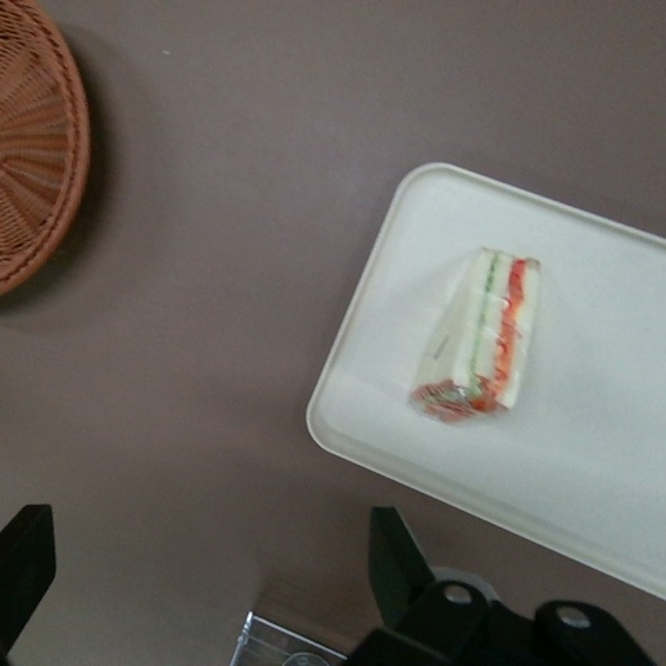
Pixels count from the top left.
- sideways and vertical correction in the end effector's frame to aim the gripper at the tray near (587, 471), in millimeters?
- 291 mm right, 103 mm down.
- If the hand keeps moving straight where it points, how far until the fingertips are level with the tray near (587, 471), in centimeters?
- 26.9 cm.
